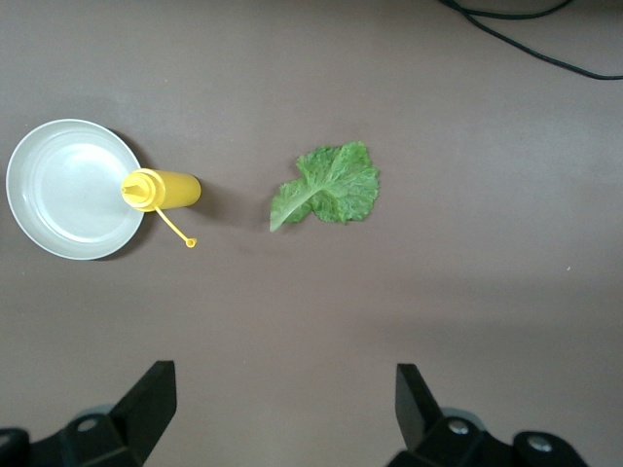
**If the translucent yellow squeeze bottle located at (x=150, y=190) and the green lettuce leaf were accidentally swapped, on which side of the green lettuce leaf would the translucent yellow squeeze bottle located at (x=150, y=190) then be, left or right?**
right

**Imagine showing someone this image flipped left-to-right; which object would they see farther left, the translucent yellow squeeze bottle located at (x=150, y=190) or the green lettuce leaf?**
the green lettuce leaf

